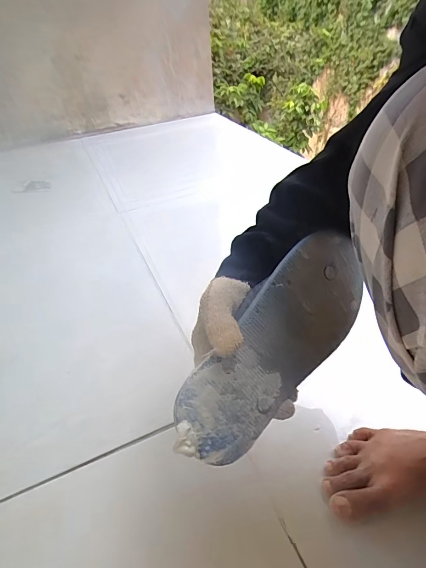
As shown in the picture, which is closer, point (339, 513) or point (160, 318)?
point (339, 513)

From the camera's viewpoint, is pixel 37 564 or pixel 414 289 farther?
pixel 37 564

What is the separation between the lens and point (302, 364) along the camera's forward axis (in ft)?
1.086

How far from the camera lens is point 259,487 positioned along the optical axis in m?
0.394

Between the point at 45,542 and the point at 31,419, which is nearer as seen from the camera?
the point at 45,542

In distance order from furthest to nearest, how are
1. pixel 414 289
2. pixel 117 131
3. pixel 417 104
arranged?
pixel 117 131
pixel 414 289
pixel 417 104

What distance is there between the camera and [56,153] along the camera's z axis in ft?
4.314

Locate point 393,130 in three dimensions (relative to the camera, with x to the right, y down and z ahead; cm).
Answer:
(9.2, -7.9, 17.9)

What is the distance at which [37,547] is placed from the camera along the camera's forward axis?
36.1 cm

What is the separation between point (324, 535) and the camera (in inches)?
14.26

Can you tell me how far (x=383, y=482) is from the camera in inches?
14.24

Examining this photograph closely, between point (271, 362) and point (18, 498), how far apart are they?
335 mm

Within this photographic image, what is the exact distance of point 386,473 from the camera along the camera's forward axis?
366mm

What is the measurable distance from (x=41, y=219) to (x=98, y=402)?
0.627 m

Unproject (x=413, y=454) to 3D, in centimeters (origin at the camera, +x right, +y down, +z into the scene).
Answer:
(21.1, 18.0, 36.7)

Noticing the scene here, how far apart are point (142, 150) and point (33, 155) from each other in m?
0.396

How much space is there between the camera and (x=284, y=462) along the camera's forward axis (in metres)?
0.412

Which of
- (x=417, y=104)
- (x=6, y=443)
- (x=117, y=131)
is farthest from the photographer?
(x=117, y=131)

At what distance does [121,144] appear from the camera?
139.4cm

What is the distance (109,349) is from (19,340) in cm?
16.2

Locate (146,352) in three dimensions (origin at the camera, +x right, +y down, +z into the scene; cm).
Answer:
(-10.6, 10.8, 55.4)

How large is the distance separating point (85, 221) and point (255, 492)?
760 millimetres

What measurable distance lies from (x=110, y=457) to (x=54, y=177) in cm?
96.6
